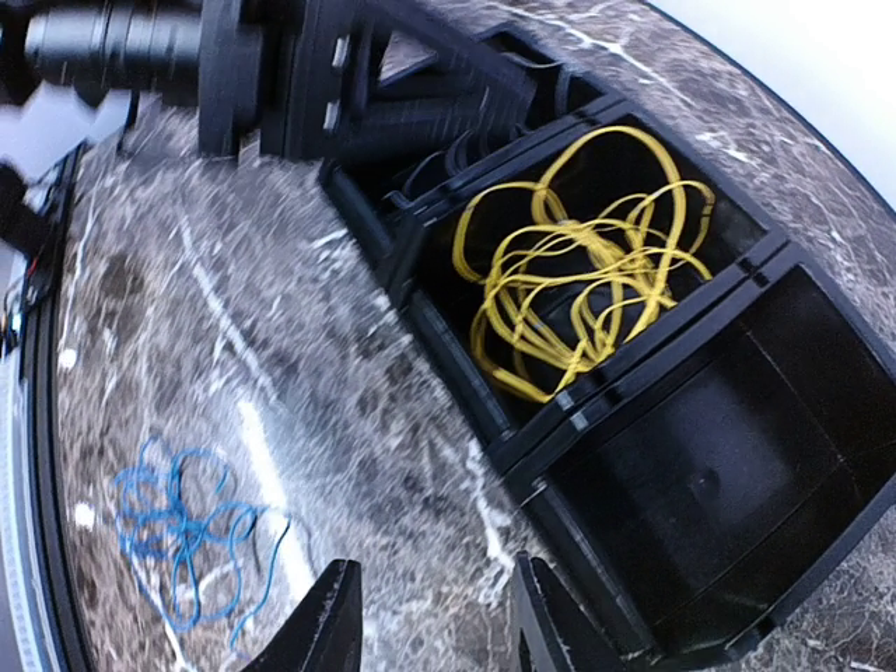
### If the camera rolled a full turn around its lens axis, which side of the image would the black three-compartment tray at pixel (707, 472) be on, left or right?
Right

### Which direction, left or right, would you tug the black three-compartment tray at pixel (707, 472) to get it nearer the middle of the image?
Left

